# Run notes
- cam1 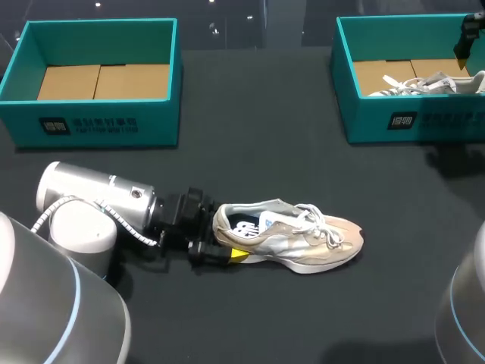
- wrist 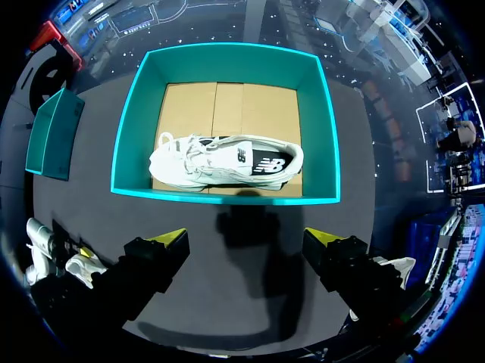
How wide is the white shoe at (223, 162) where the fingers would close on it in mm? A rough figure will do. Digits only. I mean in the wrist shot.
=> 79
